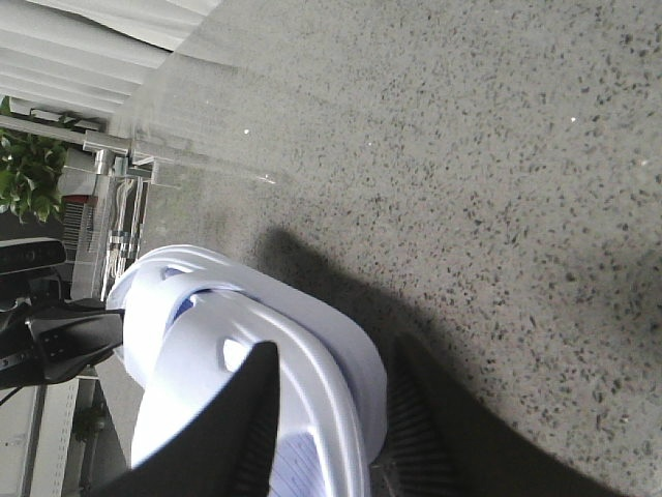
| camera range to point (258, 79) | 47.9 centimetres. |
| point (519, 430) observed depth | 18.4 centimetres. |
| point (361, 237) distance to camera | 29.0 centimetres. |
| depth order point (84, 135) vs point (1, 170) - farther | Point (1, 170). |
